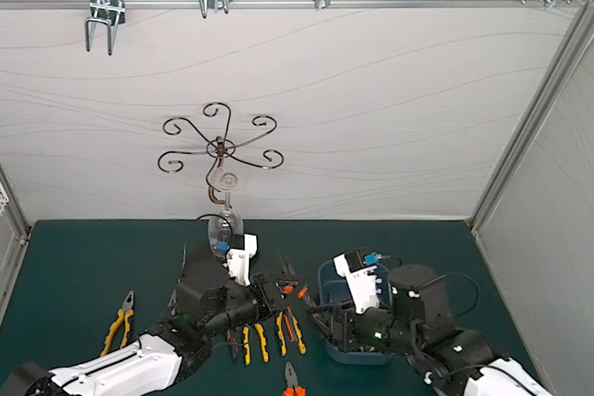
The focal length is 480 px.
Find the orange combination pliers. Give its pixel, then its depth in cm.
(292, 390), 93.1 cm
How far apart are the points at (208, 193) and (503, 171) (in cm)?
70.5
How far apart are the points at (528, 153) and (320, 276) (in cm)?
55.4
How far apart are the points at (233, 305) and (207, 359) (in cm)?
8.7
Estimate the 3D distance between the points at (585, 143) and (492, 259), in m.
0.39
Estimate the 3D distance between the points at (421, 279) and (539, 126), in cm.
68.3
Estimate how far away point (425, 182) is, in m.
1.19
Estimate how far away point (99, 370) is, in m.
0.53
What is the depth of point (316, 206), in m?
1.25
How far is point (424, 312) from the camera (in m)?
0.59
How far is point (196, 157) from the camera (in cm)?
92.5
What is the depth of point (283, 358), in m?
1.00
